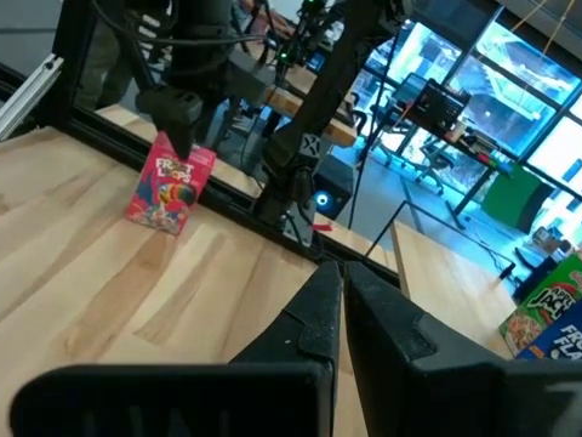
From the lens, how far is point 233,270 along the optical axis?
1.802 feet

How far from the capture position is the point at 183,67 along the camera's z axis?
0.410 meters

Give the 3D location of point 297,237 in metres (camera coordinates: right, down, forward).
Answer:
(0.012, 0.031, 0.657)

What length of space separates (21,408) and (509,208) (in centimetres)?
464.7

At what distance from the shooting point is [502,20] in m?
3.819

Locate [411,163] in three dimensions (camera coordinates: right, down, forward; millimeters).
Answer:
(1254, -573, 4015)

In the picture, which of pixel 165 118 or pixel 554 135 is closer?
pixel 165 118

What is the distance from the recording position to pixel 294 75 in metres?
1.761

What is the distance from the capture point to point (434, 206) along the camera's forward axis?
13.256ft

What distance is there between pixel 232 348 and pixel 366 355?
0.383 metres

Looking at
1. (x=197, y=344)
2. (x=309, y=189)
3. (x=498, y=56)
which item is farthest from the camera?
(x=498, y=56)

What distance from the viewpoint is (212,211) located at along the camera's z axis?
642 millimetres

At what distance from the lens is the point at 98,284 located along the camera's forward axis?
1.390 feet

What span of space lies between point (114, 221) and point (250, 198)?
24.2 centimetres

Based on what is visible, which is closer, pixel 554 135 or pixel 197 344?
pixel 197 344

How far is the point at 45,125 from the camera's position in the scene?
613 mm

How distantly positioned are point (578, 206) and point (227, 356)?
15.699 feet

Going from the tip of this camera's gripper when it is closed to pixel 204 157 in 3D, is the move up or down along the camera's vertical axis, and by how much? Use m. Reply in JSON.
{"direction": "up", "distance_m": 0.094}

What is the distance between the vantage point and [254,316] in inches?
19.45

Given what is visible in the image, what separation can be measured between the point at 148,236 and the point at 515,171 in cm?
426.5

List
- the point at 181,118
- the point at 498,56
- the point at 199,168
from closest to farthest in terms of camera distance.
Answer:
the point at 181,118 → the point at 199,168 → the point at 498,56

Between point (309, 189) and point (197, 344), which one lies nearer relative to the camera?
point (197, 344)

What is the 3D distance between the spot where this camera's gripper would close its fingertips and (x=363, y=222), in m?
2.841

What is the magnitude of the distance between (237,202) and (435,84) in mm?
3329

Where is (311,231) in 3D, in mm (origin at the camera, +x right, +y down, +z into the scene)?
(36, 22, 688)

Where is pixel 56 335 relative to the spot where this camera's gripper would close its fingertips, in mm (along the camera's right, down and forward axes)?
(-223, 86, 248)

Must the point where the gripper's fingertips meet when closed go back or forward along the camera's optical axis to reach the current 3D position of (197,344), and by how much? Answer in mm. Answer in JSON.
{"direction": "forward", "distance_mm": 312}
